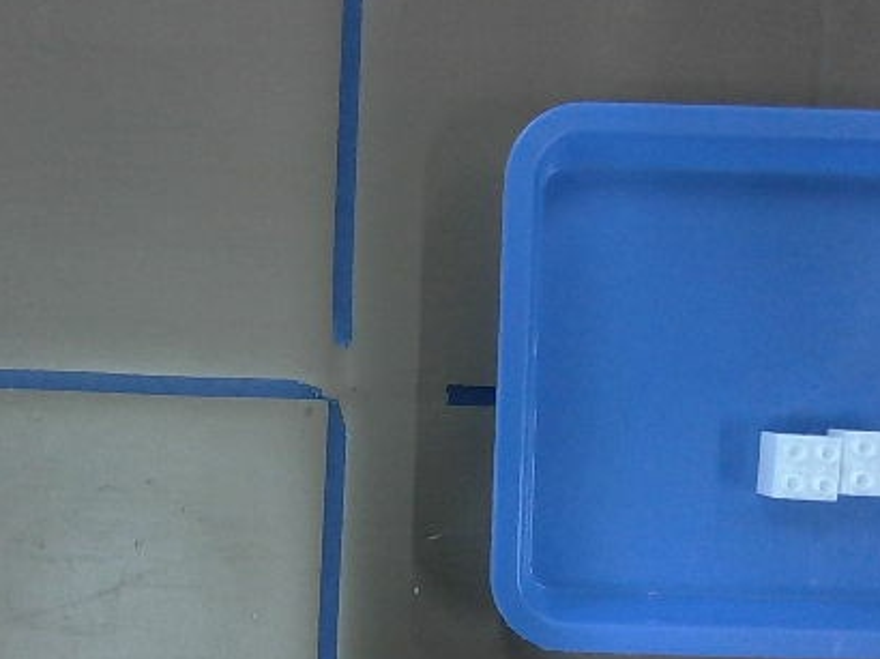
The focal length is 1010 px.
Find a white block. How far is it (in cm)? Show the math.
Pixel: (799, 464)
Endpoints: (796, 499), (801, 437)
Apparent size = sqrt((801 - 796)**2 + (499 - 437)**2) = 62 px
True size ~ 3.1 cm
Distance = focal length * true size / apparent size = 1010 * 3.1 / 62 = 50.5 cm
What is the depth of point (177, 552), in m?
0.520
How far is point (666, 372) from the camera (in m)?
0.509
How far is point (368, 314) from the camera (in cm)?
50.6
